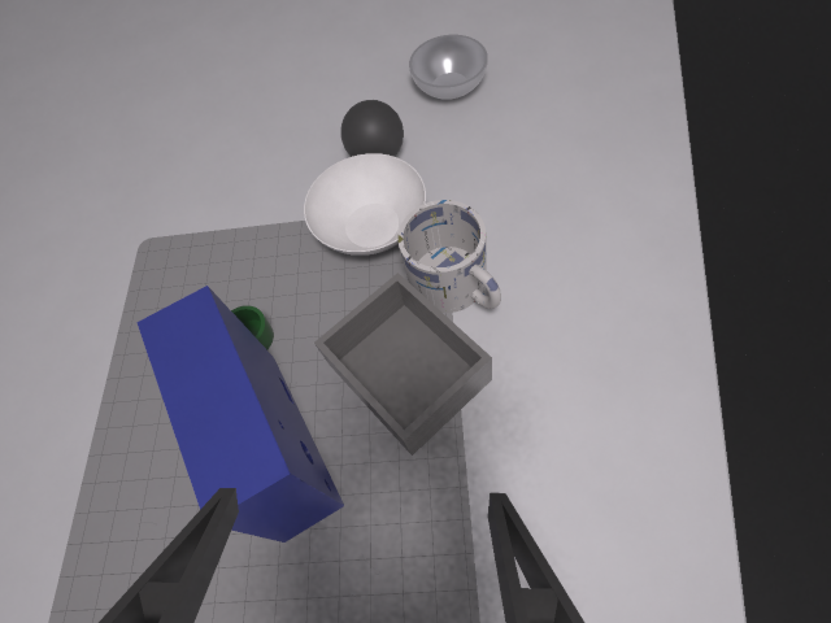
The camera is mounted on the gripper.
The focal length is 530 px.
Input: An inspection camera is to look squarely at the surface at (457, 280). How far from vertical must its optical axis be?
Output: 90°
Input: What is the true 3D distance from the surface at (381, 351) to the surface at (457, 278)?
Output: 9.6 centimetres
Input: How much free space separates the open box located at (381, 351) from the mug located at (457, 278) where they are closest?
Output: 0.7 centimetres
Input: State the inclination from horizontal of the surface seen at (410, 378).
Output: 0°
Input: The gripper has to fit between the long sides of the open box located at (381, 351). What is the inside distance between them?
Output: 8.0 centimetres
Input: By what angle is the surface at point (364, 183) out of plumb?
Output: 43°
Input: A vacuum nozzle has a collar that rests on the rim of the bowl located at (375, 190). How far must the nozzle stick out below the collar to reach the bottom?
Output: 3.9 centimetres
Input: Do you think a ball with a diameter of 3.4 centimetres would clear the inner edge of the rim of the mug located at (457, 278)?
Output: yep
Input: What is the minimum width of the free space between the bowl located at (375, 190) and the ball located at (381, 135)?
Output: 0.5 centimetres
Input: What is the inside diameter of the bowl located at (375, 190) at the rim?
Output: 11.5 centimetres
